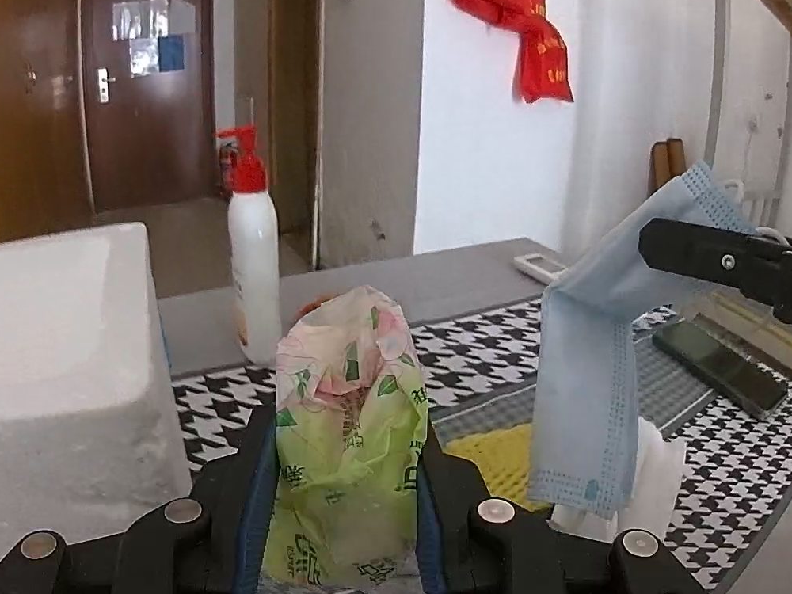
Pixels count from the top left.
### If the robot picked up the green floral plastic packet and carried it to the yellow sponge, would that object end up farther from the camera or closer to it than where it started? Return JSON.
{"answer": "farther"}

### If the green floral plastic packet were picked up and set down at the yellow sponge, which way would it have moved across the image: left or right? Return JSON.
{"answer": "right"}

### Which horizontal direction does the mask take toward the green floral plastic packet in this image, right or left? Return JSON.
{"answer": "left"}

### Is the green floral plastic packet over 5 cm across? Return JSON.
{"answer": false}

